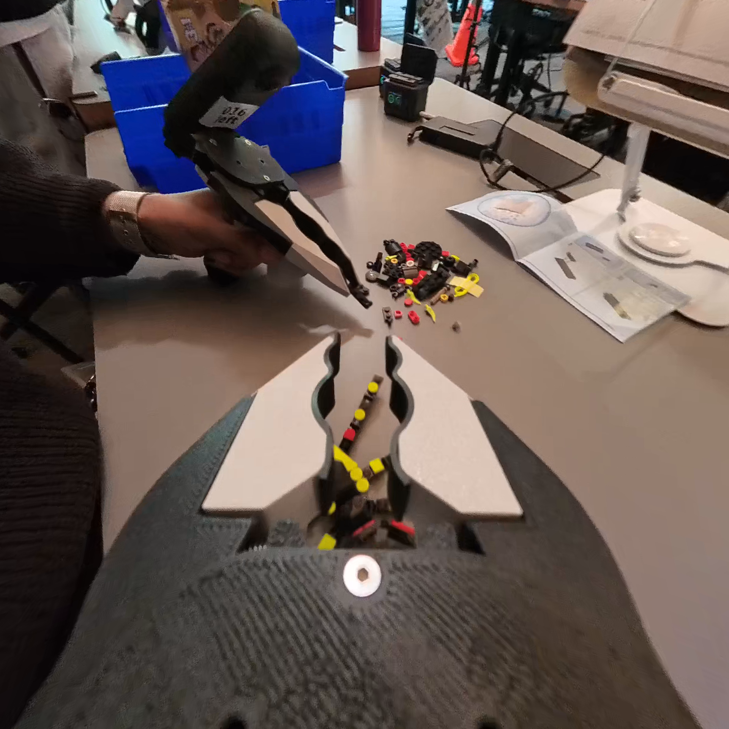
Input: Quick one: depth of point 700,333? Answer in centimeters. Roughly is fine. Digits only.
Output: 29
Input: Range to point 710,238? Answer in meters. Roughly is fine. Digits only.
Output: 0.37
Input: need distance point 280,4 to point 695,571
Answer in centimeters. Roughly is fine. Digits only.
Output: 95
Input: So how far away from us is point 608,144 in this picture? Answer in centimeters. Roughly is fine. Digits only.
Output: 202
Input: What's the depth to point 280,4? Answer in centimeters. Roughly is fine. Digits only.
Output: 56
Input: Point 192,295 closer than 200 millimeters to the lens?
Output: No
